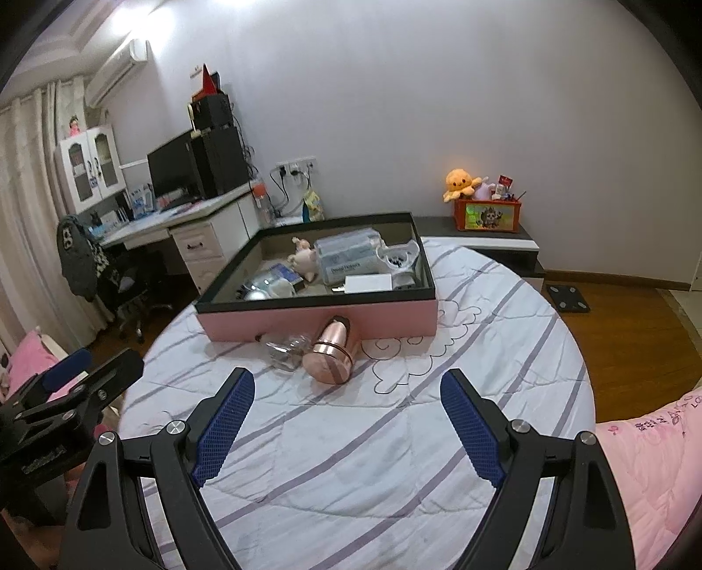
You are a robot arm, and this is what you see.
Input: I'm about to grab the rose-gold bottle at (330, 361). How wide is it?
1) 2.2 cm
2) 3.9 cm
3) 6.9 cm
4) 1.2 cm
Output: 2) 3.9 cm
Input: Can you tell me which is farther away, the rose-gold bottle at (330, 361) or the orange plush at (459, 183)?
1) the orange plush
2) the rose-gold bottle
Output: 1) the orange plush
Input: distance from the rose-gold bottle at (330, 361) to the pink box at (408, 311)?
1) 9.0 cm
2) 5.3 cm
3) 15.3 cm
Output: 1) 9.0 cm
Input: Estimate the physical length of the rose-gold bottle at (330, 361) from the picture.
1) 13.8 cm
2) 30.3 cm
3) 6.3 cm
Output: 3) 6.3 cm
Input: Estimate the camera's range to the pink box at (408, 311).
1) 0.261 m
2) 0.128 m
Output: 1) 0.261 m
